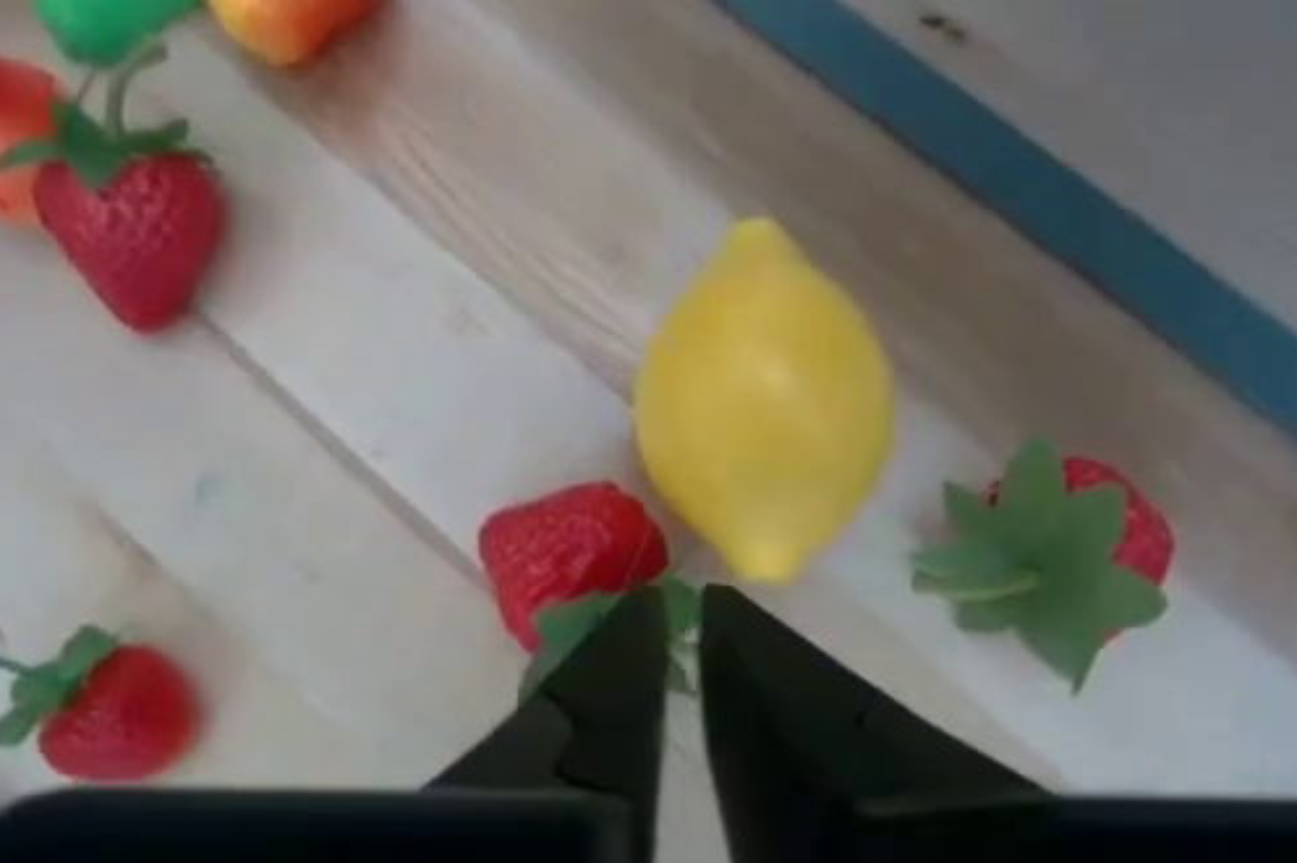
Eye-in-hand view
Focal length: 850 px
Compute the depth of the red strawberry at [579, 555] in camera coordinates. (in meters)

approximately 0.146 m

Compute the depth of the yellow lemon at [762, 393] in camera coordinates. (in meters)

approximately 0.129 m

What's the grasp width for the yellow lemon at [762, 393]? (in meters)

approximately 0.044 m

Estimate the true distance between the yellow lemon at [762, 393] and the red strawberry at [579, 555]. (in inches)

approximately 1.6 in

